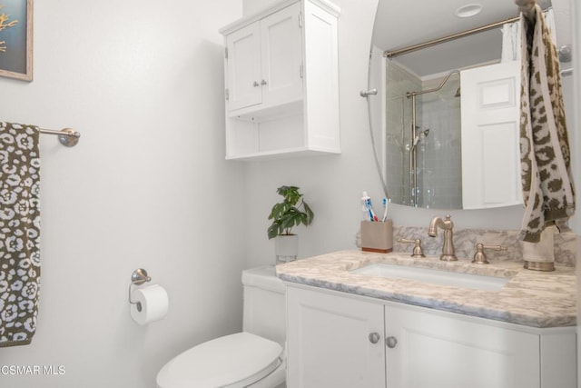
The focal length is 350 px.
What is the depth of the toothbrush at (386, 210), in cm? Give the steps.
Edges: (385, 197), (384, 221)
Actual span parallel to the image plane ≈ 9.5 cm
Span in the image = sqrt((385 - 384)^2 + (221 - 197)^2) = 24 px
Depth = focal length * actual span / span in the image = 350 * 9.5 / 24 = 138.5 cm
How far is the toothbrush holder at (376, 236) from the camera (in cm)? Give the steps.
Edges: (360, 236), (393, 236)
Actual span parallel to the image plane ≈ 13.0 cm
Span in the image = 393 - 360 = 33 px
Depth = focal length * actual span / span in the image = 350 * 13.0 / 33 = 137.9 cm
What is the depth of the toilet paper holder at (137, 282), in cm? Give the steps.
Edges: (143, 268), (132, 304)
Actual span parallel to the image plane ≈ 16.8 cm
Span in the image = sqrt((143 - 132)^2 + (304 - 268)^2) = 38 px
Depth = focal length * actual span / span in the image = 350 * 16.8 / 38 = 154.7 cm
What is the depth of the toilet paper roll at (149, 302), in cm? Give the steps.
Edges: (148, 283), (148, 323)
Actual span parallel to the image plane ≈ 17.0 cm
Span in the image = 323 - 283 = 40 px
Depth = focal length * actual span / span in the image = 350 * 17.0 / 40 = 148.8 cm
